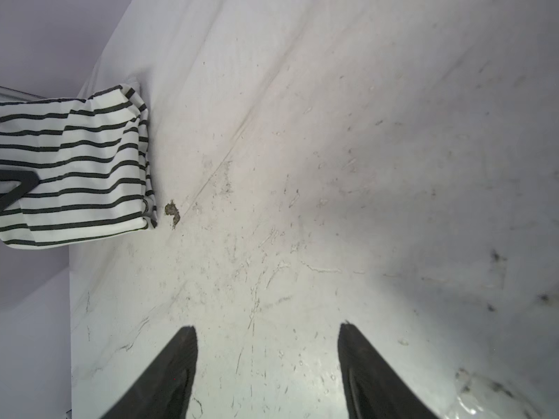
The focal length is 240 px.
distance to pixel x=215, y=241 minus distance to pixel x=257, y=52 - 3 centimetres
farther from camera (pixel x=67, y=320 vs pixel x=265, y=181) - Pixel x=67, y=320
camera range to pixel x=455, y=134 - 10 centimetres
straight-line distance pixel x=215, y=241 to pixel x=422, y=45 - 17 centimetres
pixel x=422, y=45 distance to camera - 10 centimetres
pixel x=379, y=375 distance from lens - 7 centimetres
